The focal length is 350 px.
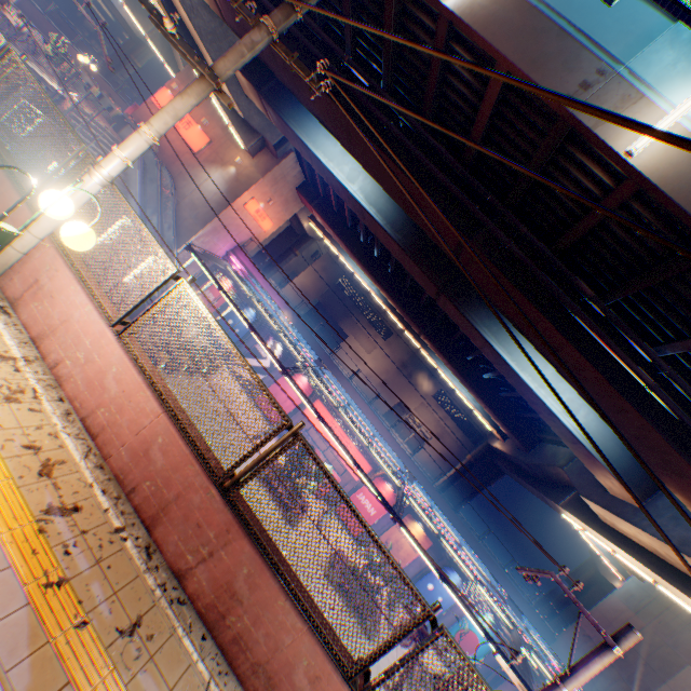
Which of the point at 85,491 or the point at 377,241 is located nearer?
the point at 85,491

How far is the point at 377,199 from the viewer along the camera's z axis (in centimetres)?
1623

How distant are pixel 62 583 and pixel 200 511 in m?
1.32

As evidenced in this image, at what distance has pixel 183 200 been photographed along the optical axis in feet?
87.0

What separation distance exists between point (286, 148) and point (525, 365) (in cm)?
2230

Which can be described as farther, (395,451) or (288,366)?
(395,451)

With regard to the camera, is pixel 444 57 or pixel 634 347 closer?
pixel 444 57

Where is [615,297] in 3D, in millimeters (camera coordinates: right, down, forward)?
(6691, -1189, 8547)

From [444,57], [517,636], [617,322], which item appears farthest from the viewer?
[517,636]

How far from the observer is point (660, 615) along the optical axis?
19.9 m

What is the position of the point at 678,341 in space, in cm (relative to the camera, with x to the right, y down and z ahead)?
(763, -9, 791)

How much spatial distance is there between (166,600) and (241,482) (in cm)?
147

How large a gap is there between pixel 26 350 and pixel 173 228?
24.5 m

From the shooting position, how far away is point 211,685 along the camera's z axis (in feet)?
11.9

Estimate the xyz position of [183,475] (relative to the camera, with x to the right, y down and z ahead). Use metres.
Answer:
(-1.99, 1.60, 4.24)

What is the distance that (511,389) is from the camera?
76.0ft

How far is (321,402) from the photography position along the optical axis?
1067 inches

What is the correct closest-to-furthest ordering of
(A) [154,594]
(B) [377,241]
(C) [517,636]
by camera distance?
(A) [154,594], (C) [517,636], (B) [377,241]

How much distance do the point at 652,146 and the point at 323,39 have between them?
10.0 metres

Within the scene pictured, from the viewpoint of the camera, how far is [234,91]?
1953 cm

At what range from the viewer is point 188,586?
4.06 meters

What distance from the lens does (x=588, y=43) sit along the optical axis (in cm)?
662

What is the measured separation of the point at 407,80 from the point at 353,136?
231 centimetres
